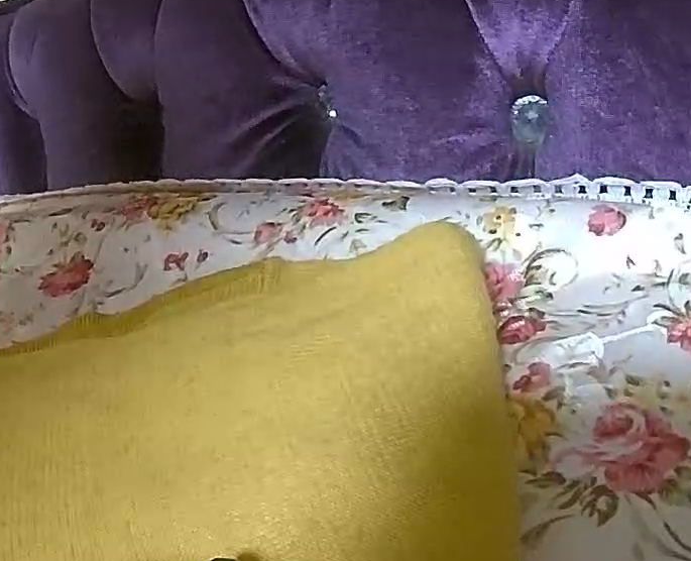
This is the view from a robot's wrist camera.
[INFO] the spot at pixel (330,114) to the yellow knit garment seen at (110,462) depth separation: 12.8 centimetres
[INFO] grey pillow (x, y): no grey pillow in this image
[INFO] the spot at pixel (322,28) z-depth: 28.6 centimetres
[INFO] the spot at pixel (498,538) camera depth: 12.6 centimetres
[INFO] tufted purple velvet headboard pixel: (594,18)
